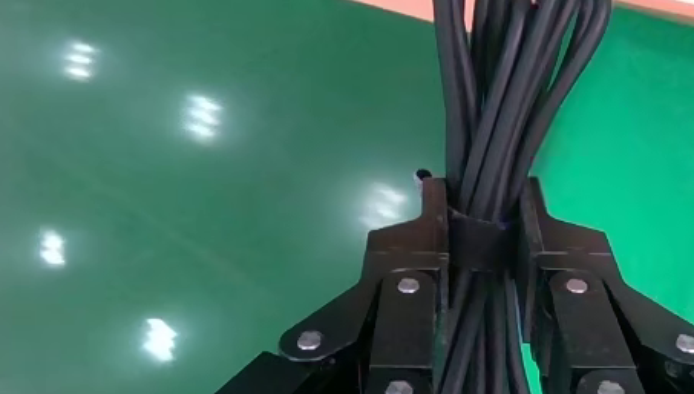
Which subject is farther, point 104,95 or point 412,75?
point 104,95

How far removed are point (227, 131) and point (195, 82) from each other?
5.0 centimetres

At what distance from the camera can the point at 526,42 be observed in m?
0.143

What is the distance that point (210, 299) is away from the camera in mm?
538

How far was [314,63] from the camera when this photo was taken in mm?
451

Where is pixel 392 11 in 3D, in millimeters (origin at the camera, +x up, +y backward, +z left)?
(114, -408, -29)

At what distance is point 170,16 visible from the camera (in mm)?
536

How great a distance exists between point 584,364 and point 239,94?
428 mm

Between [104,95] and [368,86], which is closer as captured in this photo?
[368,86]

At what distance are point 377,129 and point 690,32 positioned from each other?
193 millimetres

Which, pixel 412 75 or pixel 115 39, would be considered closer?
pixel 412 75

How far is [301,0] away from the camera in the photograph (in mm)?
453

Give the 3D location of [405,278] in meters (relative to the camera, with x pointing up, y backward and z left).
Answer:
(-0.015, -0.124, -0.011)

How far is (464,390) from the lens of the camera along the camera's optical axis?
159mm

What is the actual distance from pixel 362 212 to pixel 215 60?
0.554 ft

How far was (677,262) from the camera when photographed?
1.135 feet

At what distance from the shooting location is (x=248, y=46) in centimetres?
48.8
